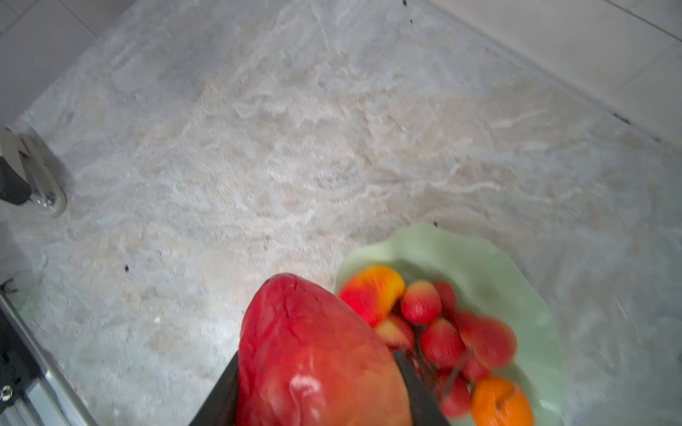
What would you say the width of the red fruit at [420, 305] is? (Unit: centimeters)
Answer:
3.6 cm
